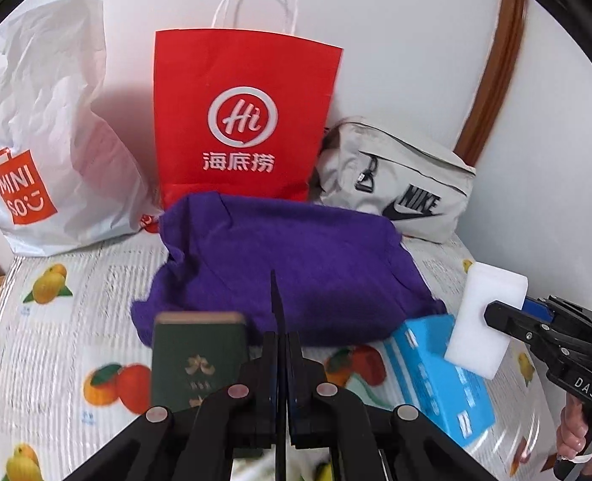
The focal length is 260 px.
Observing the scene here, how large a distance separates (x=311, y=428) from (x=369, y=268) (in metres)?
0.328

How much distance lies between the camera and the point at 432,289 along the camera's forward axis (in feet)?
1.256

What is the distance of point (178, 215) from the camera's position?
12.19 inches

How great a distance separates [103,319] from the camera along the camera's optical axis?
0.219m

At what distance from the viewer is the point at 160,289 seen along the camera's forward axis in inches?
9.00

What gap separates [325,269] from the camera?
352 millimetres

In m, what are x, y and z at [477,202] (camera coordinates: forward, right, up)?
(0.604, 0.514, 0.123)

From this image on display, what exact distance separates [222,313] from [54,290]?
0.795ft

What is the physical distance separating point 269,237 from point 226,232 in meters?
0.061

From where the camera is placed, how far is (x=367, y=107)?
47.3 centimetres

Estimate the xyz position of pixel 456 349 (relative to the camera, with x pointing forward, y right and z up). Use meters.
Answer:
(0.162, 0.127, -0.080)

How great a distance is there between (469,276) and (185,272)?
10.97 inches

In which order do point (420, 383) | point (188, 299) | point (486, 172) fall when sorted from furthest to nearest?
point (486, 172), point (188, 299), point (420, 383)

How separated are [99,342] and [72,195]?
164 millimetres

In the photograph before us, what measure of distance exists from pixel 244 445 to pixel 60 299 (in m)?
0.311

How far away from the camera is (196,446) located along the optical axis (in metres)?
0.047

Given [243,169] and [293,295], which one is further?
[243,169]

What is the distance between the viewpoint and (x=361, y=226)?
42.3cm

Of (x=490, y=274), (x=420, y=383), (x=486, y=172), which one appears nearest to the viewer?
(x=490, y=274)

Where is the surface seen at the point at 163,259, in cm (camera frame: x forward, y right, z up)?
(30.2, -16.8, -2.1)

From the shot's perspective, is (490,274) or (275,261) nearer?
(490,274)

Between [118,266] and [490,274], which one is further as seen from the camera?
[118,266]

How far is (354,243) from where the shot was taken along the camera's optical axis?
16.04 inches
